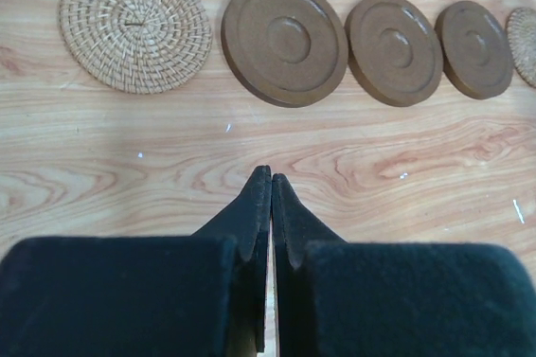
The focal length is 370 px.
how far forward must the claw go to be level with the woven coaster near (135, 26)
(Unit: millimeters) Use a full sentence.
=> The fingertips would draw even with the woven coaster near (135, 26) after a forward move of 136 millimeters.
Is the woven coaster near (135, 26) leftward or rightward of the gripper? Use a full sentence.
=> The woven coaster near (135, 26) lies to the gripper's left.
